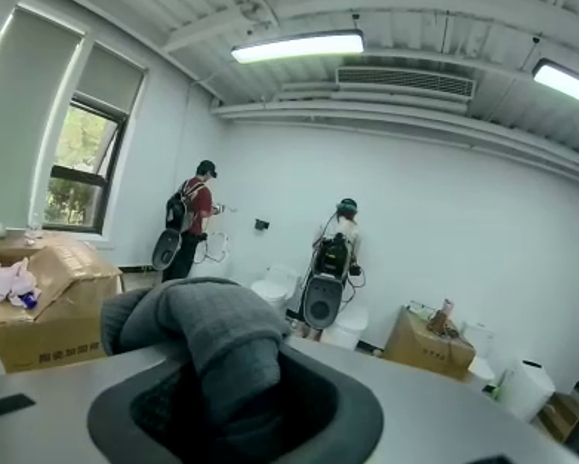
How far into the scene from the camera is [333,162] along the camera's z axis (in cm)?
271.4

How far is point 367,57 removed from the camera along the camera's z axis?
6.025ft

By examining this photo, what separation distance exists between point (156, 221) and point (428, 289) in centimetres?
334.1

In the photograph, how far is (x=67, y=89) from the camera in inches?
47.71

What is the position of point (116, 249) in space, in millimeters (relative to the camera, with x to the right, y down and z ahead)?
(-2041, 226, 2162)

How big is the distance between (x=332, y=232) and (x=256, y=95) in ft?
7.49

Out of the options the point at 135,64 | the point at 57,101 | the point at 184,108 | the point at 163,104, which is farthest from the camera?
the point at 184,108

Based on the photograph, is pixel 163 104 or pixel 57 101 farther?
pixel 163 104

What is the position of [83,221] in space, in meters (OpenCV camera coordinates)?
(-2.423, -0.117, 1.973)

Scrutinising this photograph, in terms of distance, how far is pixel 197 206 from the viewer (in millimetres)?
2171

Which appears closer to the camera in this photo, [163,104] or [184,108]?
[163,104]

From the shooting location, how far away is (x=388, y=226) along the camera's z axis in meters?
2.46

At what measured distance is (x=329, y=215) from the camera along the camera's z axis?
8.862 feet

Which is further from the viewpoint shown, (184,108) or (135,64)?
(184,108)

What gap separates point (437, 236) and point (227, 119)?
3335 mm

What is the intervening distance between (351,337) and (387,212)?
1.37 metres

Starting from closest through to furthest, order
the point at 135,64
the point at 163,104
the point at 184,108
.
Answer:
1. the point at 135,64
2. the point at 163,104
3. the point at 184,108

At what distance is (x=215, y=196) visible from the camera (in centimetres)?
332.5

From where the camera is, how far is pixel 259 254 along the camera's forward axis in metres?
3.00

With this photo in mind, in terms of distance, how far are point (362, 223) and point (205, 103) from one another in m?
2.70

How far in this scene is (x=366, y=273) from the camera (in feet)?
8.25

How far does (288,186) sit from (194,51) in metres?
2.04

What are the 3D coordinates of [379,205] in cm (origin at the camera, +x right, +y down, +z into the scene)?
(101.9, -29.3, 249.9)
